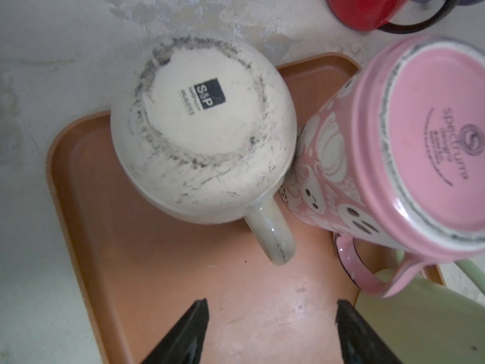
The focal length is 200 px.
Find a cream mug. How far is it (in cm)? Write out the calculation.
Pixel: (201, 126)
Opposite edges: (114, 148), (294, 149)
Size in the image = √((294 − 114)² + (149 − 148)²) = 180 px
Physical size ≈ 7.9 cm
Distance = focal length × physical size ÷ size in the image = 200 × 7.9 ÷ 180 = 8.8 cm
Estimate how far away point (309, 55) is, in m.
0.20
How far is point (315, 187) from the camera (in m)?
0.11
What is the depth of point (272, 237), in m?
0.11
